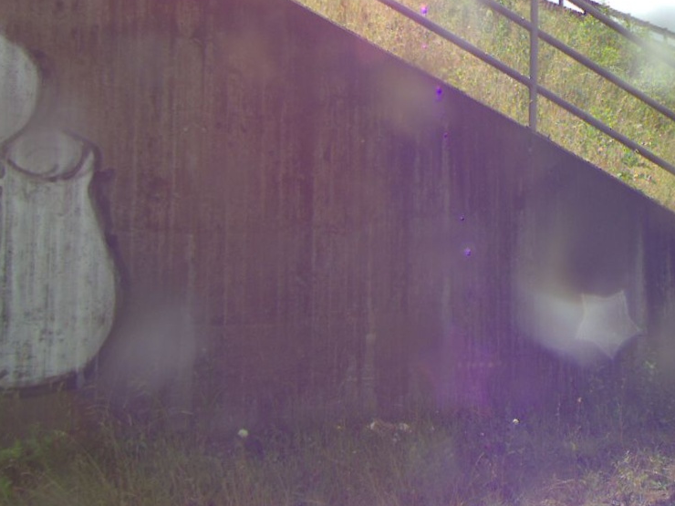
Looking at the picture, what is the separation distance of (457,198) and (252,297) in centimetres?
155

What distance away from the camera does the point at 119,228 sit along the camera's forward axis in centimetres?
548

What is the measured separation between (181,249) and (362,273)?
115 centimetres

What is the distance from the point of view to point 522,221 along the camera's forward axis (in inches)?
246

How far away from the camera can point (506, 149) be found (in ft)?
20.7

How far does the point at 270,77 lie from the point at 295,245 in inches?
40.7

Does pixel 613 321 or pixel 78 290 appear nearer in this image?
pixel 78 290

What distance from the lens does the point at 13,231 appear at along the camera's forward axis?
17.2 ft

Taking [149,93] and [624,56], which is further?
[624,56]

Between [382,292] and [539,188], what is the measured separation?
4.55ft

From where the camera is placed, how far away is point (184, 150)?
5.58 metres

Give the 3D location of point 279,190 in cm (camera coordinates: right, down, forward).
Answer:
(-35, -39, 576)

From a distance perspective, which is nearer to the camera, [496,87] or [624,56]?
[496,87]

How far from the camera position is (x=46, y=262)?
17.3 feet

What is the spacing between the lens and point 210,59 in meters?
5.64

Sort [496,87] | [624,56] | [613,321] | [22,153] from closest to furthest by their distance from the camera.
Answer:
[22,153] → [613,321] → [496,87] → [624,56]

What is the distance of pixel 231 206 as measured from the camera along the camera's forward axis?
5.67 m

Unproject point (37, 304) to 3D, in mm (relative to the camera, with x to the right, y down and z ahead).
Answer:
(-1646, 259, 5320)

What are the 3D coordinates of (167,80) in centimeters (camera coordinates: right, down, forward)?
(-101, -101, 553)

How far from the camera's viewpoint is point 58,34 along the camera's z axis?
5.28 metres

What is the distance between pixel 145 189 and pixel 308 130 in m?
1.08

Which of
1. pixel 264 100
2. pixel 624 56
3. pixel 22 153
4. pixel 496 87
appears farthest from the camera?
pixel 624 56

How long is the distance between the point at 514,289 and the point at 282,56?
223 centimetres
